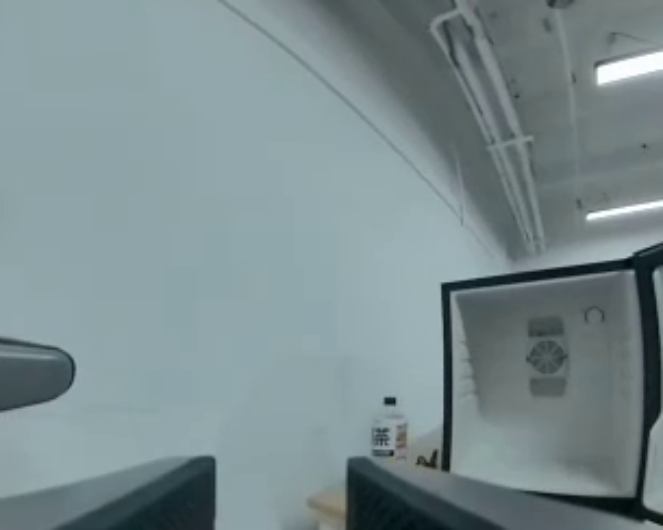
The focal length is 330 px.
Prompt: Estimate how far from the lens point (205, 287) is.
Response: Around 68.3 cm.

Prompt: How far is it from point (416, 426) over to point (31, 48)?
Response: Around 192.3 cm.

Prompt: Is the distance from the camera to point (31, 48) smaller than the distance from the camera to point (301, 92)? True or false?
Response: True.

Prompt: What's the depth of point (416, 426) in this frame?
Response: Around 150.8 cm.

